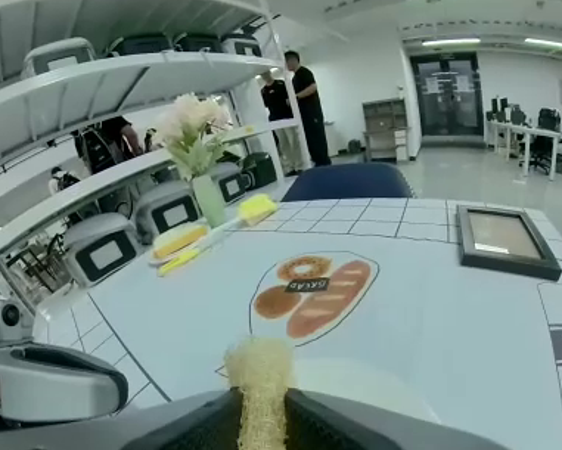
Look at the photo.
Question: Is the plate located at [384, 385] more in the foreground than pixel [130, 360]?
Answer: yes

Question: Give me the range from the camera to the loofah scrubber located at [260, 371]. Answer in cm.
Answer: 9.0 centimetres

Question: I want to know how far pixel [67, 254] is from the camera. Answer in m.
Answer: 0.663 metres

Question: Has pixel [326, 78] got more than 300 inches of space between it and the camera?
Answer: no

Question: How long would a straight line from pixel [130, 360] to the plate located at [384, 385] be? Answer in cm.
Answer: 25.0 centimetres

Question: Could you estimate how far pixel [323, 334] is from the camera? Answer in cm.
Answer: 17.0 centimetres

